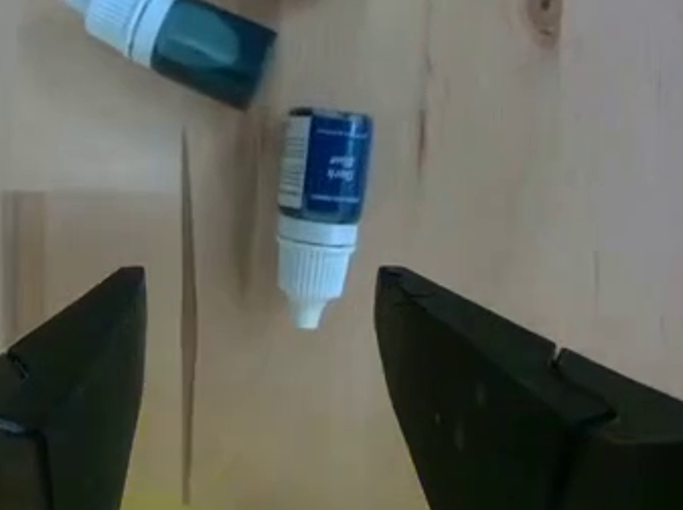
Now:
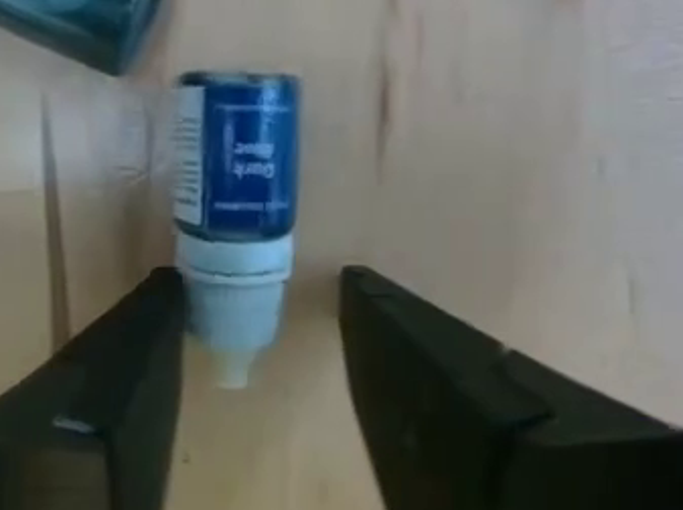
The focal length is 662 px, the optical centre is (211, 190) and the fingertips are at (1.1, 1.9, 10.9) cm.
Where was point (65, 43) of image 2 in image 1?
[214, 89]
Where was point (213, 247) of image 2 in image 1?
[307, 225]
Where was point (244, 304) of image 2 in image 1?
[322, 266]
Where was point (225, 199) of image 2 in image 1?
[320, 192]
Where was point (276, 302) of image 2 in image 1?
[344, 268]
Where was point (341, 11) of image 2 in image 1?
[394, 69]
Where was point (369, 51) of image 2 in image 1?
[412, 98]
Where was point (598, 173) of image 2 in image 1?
[571, 187]
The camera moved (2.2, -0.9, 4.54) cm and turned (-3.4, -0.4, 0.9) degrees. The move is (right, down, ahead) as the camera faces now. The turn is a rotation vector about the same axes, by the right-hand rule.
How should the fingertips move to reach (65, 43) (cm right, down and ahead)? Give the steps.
Same point in image 1: (214, 89)
Lens distortion: small
Corrected for the turn = (214, 89) rotated by (3.4, 0.4, -0.9) degrees = (217, 48)
Disparity in x = 217 - 65 = 152 px
Pixels from centre = 217 - 211 = 6 px
Depth = (focal length · move right - pixels from centre · move ahead) / disparity = (662 · 2.2 - 6 · 4.54) / 152 = (1456.4 - 27.24) / 152 = 1429.16 / 152 = 9.4 cm
Right of the camera = (x - centre x) · depth / focal length = (65 - 211) · 9.4 / 662 = -2.1 cm
Down from the camera = (y - centre y) · depth / focal length = (43 - 190) · 9.4 / 662 = -2.1 cm
Offset = (right, down, depth) - fingertips = (-2.1, -2.1, 9.4) - (1.1, 1.9, 10.9) = (-3.2, -4.0, -1.5) cm
Would closing now pinch that exact spot? no
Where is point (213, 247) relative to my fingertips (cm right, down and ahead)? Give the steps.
Same point in image 1: (307, 225)
Lens distortion: small
Corrected for the turn = (307, 225) rotated by (3.4, 0.4, -0.9) degrees = (312, 184)
Disparity in x = 312 - 213 = 99 px
Pixels from centre = 312 - 211 = 101 px
Depth = (focal length · move right - pixels from centre · move ahead) / disparity = (662 · 2.2 - 101 · 4.54) / 99 = (1456.4 - 458.54) / 99 = 997.86 / 99 = 10.1 cm
Right of the camera = (x - centre x) · depth / focal length = (213 - 211) · 10.1 / 662 = 0.0 cm
Down from the camera = (y - centre y) · depth / focal length = (247 - 190) · 10.1 / 662 = 0.9 cm
Offset = (right, down, depth) - fingertips = (0.0, 0.9, 10.1) - (1.1, 1.9, 10.9) = (-1.1, -1.0, -0.8) cm
Would closing now pinch that exact spot? maybe
